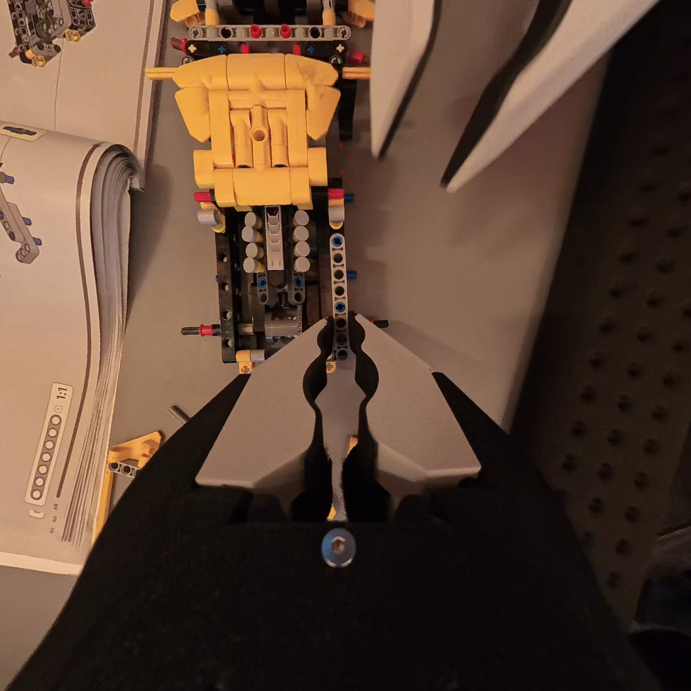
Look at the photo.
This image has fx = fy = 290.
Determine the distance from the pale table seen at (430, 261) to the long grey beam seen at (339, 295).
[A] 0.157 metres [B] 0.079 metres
[B] 0.079 metres
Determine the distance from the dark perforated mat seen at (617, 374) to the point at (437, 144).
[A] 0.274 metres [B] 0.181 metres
[B] 0.181 metres
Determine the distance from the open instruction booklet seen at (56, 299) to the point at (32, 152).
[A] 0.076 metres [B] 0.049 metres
[A] 0.076 metres
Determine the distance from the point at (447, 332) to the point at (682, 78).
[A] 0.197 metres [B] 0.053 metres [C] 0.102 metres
[A] 0.197 metres
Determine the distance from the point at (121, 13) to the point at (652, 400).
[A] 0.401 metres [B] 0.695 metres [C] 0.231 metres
[A] 0.401 metres
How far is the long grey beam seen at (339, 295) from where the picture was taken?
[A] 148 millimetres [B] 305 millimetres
[A] 148 millimetres
